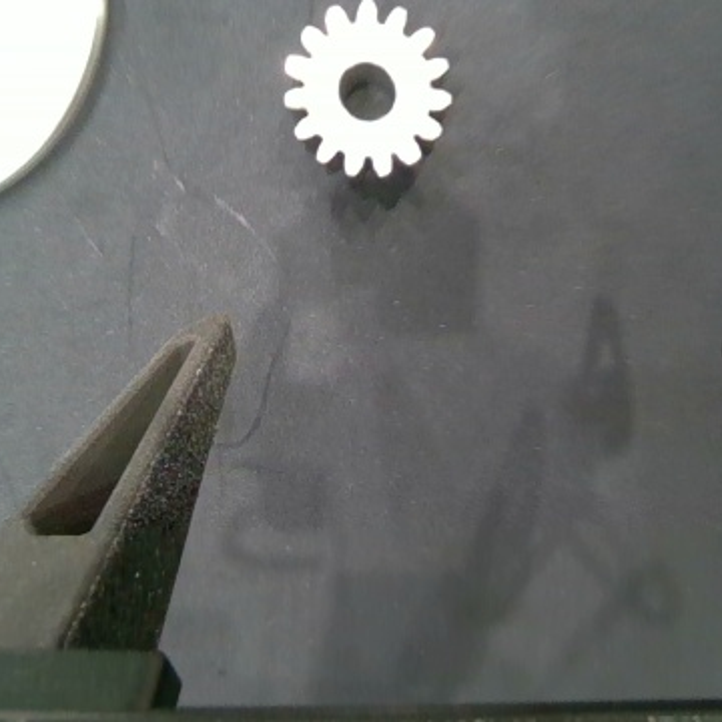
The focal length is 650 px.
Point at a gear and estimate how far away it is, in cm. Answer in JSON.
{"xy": [366, 47], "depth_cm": 16.3}
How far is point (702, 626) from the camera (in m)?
0.233
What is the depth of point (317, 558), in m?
0.219
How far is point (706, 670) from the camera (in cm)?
23.7
